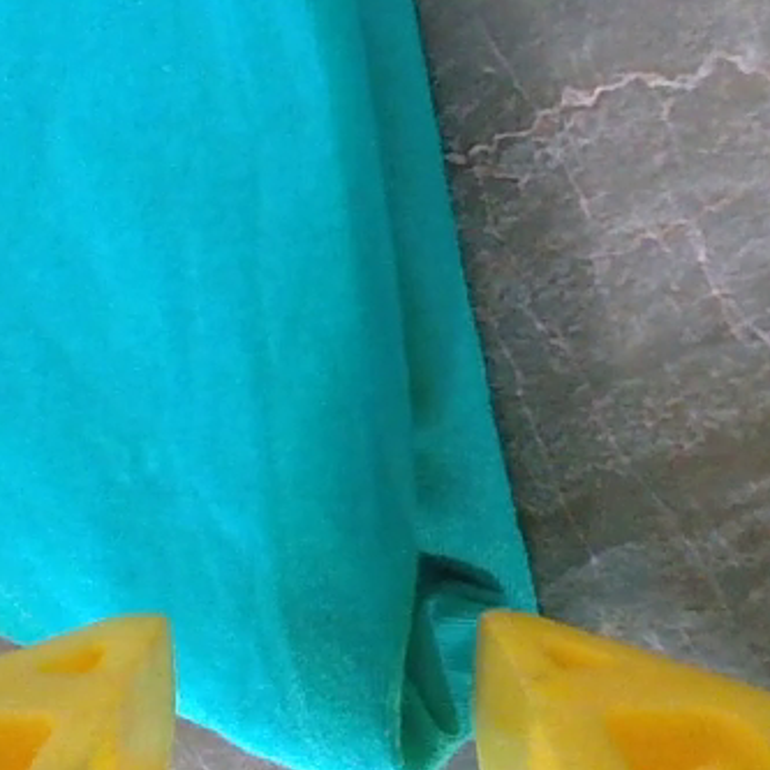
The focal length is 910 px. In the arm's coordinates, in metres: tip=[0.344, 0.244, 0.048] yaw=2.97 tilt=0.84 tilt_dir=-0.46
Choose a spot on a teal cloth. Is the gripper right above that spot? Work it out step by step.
Teal cloth: pixel (82, 21)
Spot straight below the gripper: (460, 577)
Error right in the image ≈ -0.066 m
Error up in the image ≈ 0.067 m
Image right, in the arm's axes = (cos(yaw), sin(yaw)) = (cos(2.97), sin(2.97)) = (-0.985, 0.171)
Image up, in the arm's axes = (-sin(yaw), cos(yaw)) = (-0.171, -0.985)
Move = error right × image right + error up × image up = -0.066 × (-0.985, 0.171) + 0.067 × (-0.171, -0.985) = (0.054, -0.077) m
Goal = tip + move = (0.344, 0.244) + (0.054, -0.077) = (0.398, 0.167) m
Distance to move = √(0.054² + (-0.077)²) = 0.094 m
Lined up (within 0.02 m)? 0.094 ≥ 0.02, so no
